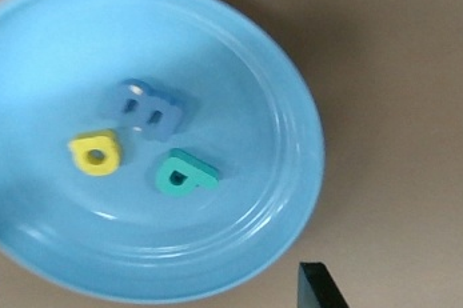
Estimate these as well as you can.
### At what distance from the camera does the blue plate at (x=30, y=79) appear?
0.265 metres.

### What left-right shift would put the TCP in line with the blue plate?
Left by 0.067 metres.

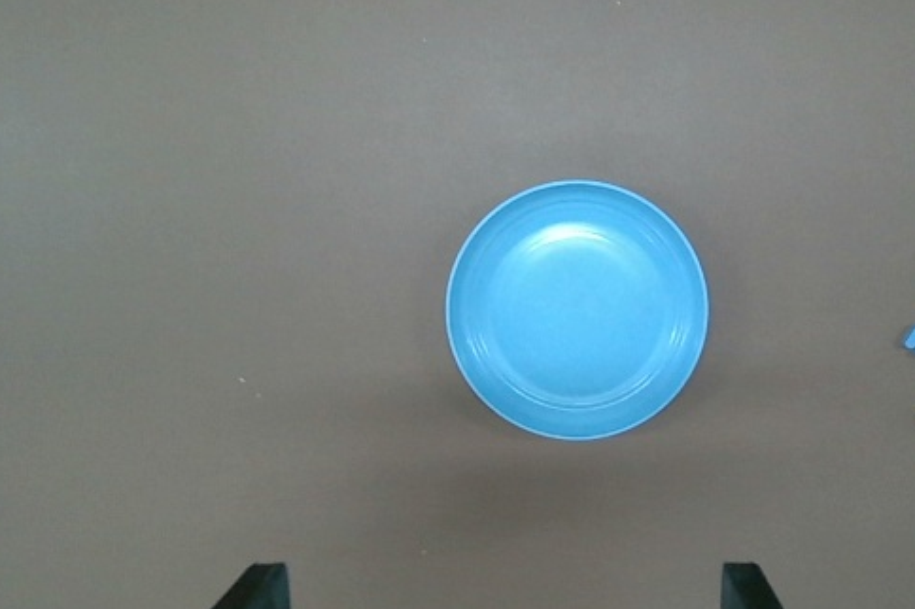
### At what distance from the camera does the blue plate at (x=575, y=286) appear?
0.564 metres.

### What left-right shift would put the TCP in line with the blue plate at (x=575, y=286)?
Right by 0.026 metres.

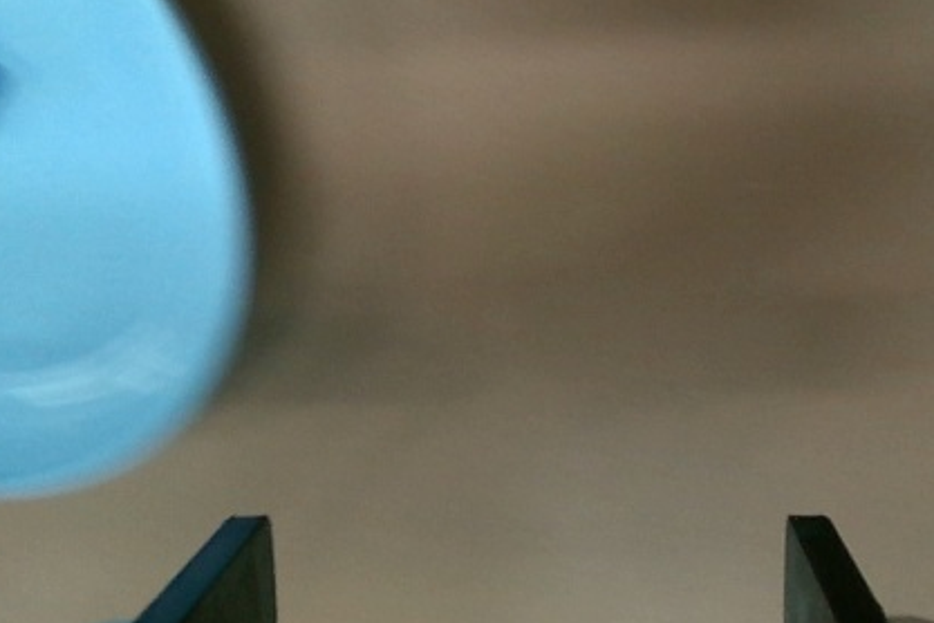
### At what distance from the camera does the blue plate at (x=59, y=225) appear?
0.217 metres.

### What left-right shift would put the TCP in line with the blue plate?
Left by 0.123 metres.

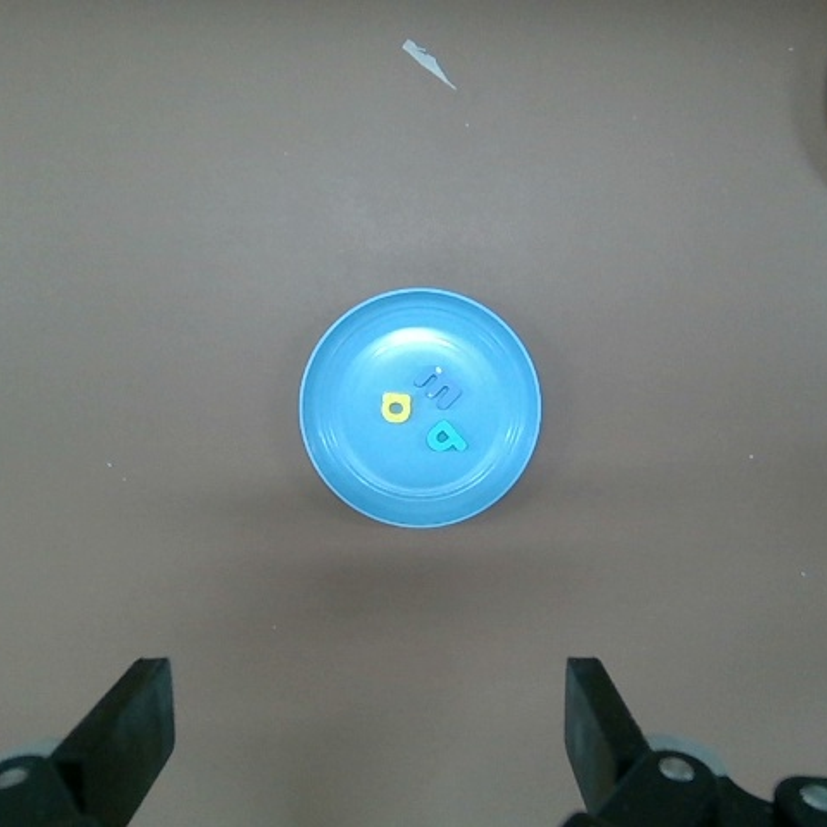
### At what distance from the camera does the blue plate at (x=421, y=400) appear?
0.560 metres.

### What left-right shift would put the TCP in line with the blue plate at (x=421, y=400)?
Right by 0.016 metres.

